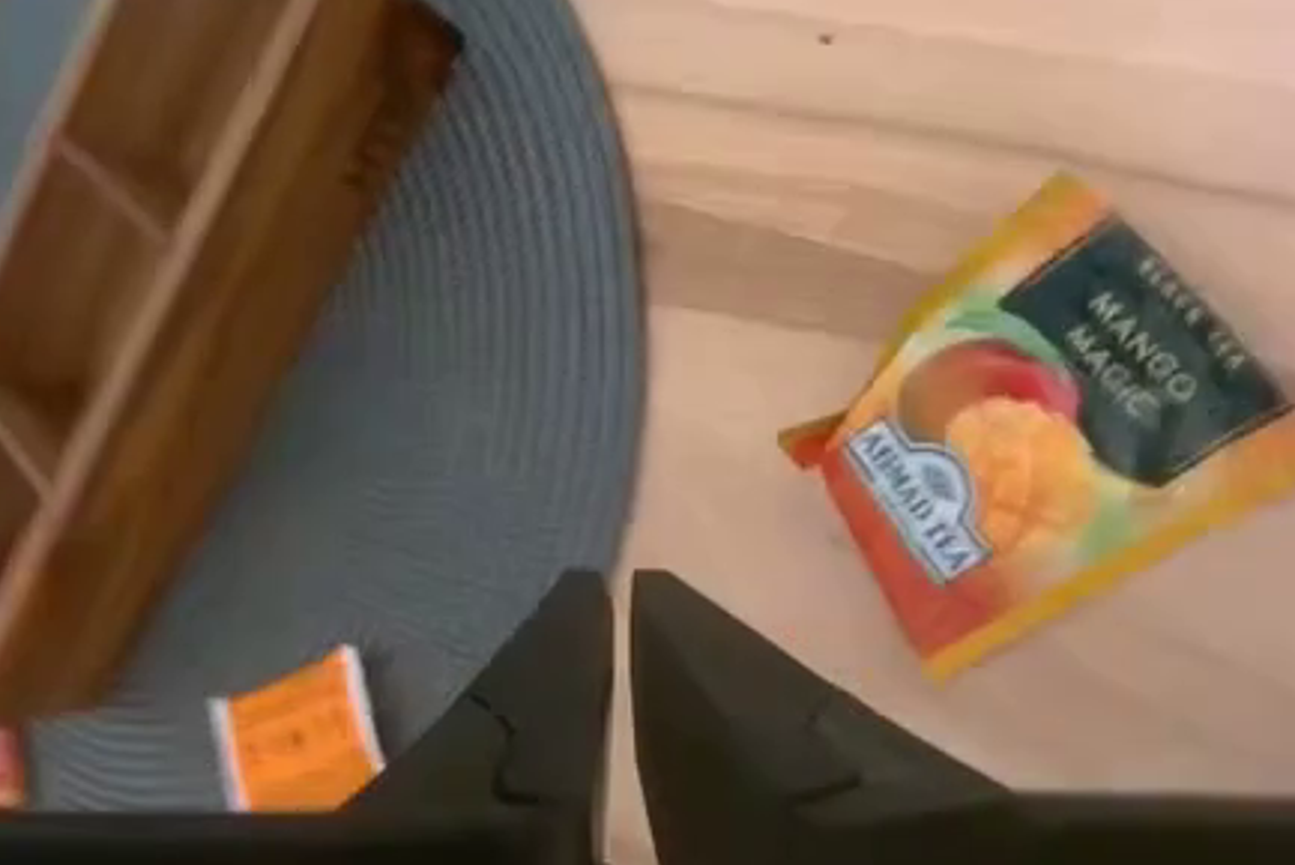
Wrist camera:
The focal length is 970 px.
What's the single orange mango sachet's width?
Around 7.6 centimeters
